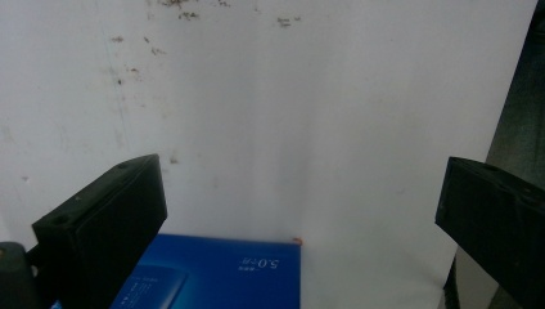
depth to the surface at (260, 191) (cm) = 24.8
viewer distance to the surface at (104, 142) (cm) = 24.4
the blue box at (219, 276) depth estimate (cm) = 22.9
deeper of the surface at (526, 36) and the surface at (77, 104) = surface at (77, 104)
depth reading for the surface at (206, 251) (cm) = 25.4
depth at the surface at (181, 113) (cm) = 22.8
